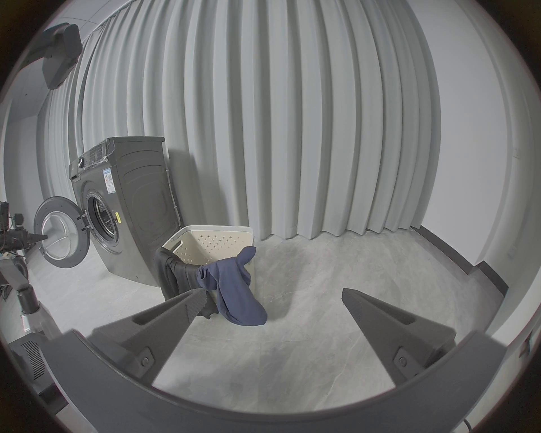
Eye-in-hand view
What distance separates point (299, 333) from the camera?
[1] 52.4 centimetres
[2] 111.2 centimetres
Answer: 1
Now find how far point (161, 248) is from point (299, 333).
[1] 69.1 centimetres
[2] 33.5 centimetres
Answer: 1
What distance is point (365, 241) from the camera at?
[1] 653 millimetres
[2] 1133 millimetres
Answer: 2
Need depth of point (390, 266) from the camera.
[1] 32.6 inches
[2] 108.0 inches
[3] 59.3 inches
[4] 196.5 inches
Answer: 1
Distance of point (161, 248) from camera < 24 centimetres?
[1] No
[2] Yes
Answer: 1
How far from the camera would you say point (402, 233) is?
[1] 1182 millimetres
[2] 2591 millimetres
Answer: 1
